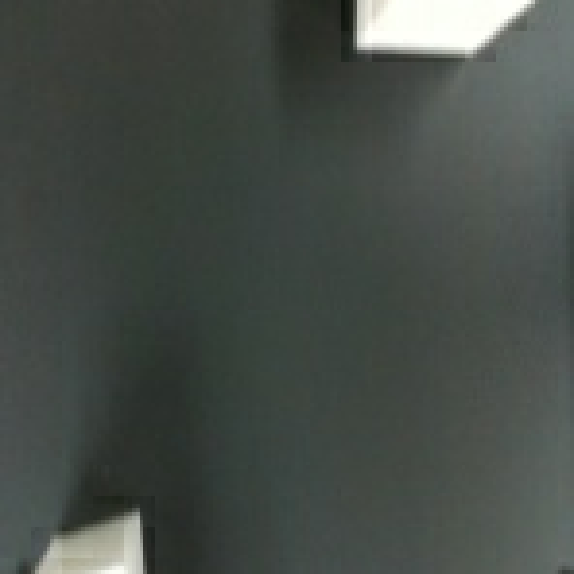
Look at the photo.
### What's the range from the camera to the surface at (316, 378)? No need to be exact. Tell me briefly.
15cm.

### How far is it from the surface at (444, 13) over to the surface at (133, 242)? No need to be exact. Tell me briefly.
8cm

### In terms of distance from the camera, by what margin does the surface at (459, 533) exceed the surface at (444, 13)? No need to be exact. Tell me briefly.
3cm farther.

